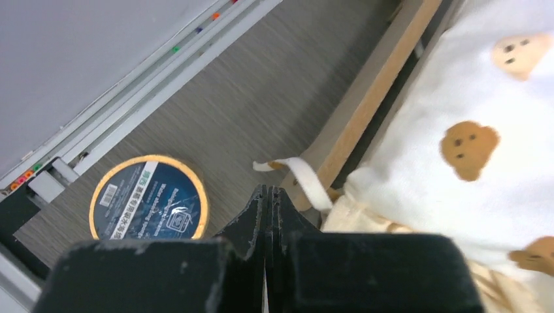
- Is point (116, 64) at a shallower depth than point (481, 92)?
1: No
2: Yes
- 1
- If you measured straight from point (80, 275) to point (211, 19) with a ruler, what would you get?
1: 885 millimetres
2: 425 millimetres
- 2
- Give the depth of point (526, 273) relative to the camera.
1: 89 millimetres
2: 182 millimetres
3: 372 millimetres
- 2
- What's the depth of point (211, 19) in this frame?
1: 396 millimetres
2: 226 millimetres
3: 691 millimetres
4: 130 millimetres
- 1
